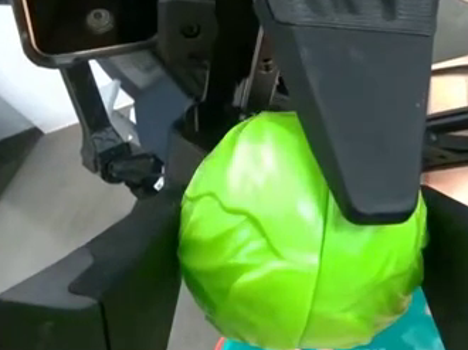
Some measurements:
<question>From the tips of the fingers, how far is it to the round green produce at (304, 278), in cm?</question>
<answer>2.9</answer>
